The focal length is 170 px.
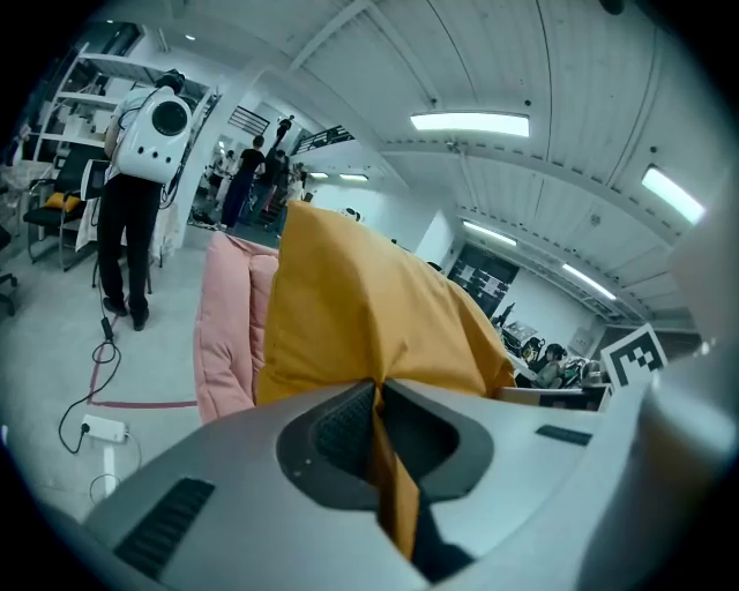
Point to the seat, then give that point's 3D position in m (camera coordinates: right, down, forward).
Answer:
[231, 323], at (-0.296, 0.059, 0.299)

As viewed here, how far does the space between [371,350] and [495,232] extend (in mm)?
3874

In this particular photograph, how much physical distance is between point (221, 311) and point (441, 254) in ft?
14.332

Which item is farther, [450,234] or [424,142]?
[450,234]

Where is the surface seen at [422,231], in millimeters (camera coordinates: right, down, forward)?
(938, -1263, 3243)

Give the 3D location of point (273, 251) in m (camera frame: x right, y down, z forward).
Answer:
(-0.300, -0.132, 0.463)

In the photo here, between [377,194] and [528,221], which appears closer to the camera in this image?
[528,221]

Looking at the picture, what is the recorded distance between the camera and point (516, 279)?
3.750 m

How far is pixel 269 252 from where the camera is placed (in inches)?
17.90

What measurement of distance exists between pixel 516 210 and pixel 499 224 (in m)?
0.615

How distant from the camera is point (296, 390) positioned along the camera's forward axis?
0.110 metres

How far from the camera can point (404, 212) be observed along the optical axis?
3468 mm

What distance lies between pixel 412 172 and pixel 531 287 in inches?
156.27

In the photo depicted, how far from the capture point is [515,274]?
12.432 ft

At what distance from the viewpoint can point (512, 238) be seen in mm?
2678

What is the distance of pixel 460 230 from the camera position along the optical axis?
13.366 ft

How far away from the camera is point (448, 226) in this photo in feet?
11.904

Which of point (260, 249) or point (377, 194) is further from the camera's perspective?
point (377, 194)
